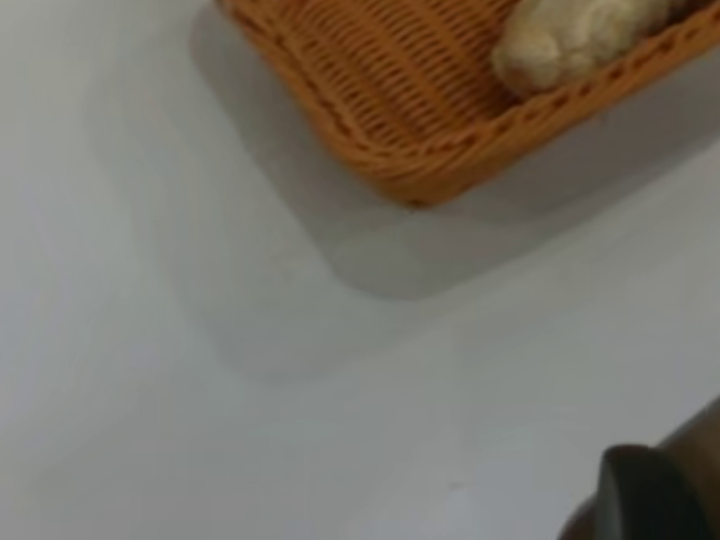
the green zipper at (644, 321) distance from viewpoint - not found
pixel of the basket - (378, 99)
